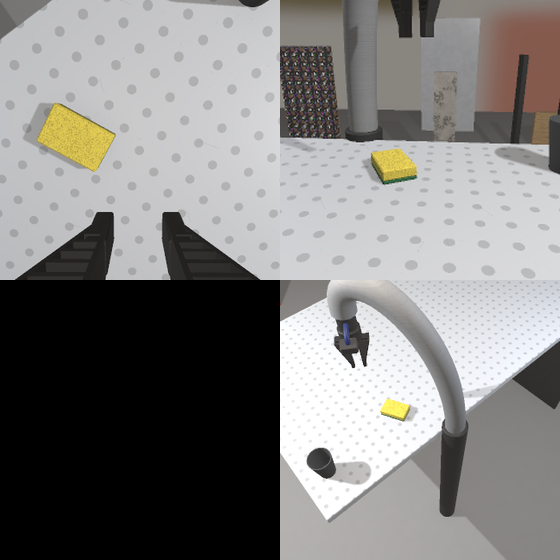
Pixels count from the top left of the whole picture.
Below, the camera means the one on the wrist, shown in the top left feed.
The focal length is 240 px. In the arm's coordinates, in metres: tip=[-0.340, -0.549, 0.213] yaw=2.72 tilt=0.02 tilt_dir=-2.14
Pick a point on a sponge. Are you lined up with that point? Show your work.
Sponge: at (75, 137)
Spot straight below the gripper: (137, 159)
Error right in the picture ~ -0.082 m
Error up in the picture ~ 0.034 m
Picture right, in the arm's axes = (cos(yaw), sin(yaw)) = (cos(2.72), sin(2.72)) = (-0.912, 0.409)
Picture up, in the arm's axes = (-sin(yaw), cos(yaw)) = (-0.409, -0.912)
Move = error right * picture right + error up * picture up = -0.082 * (-0.912, 0.409) + 0.034 * (-0.409, -0.912) = (0.061, -0.065) m
Target = tip + move = (-0.340, -0.549) + (0.061, -0.065) = (-0.279, -0.614) m
Distance to move = sqrt(0.061**2 + (-0.065)**2) = 0.089 m
Lined up (within 0.02 m)? 0.089 >= 0.02, so no
